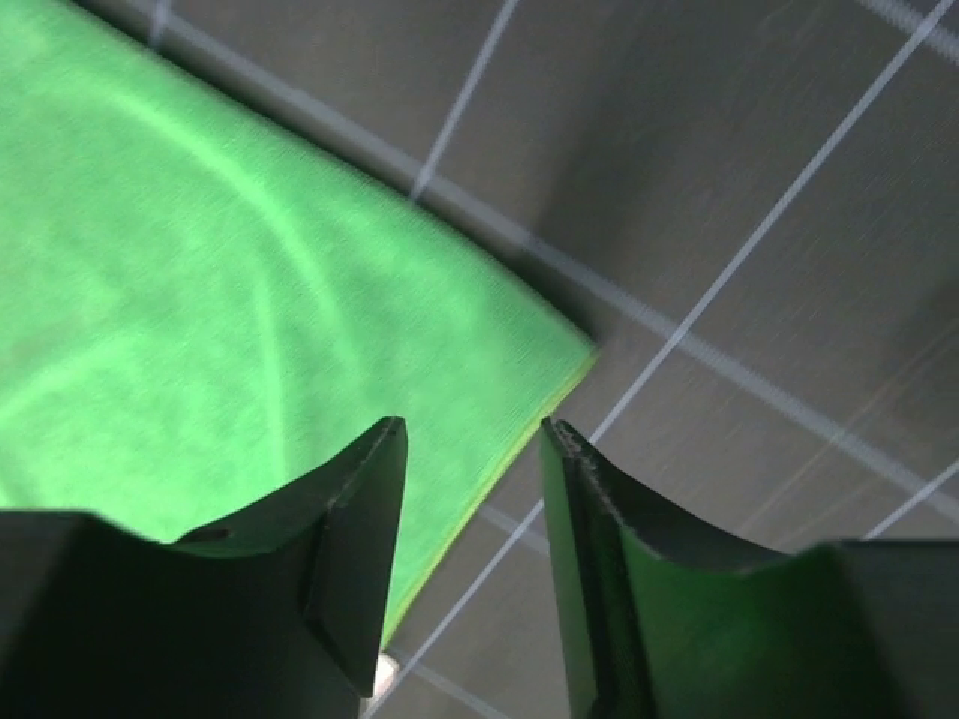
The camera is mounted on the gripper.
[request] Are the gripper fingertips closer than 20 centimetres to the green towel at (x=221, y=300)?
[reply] Yes.
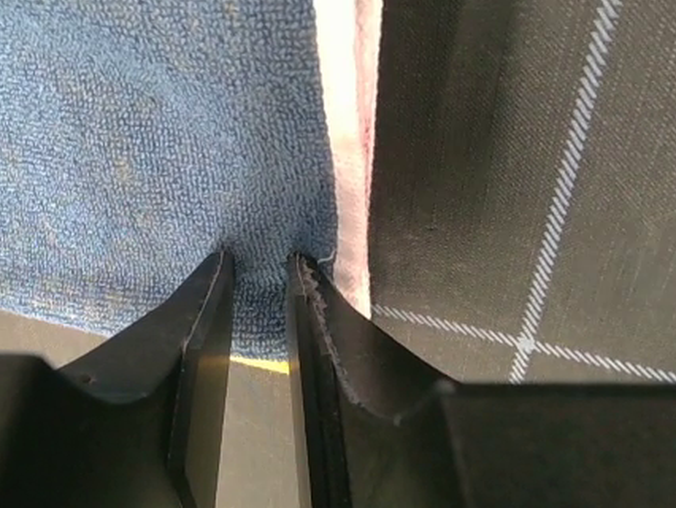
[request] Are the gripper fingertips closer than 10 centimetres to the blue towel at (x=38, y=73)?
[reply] Yes.
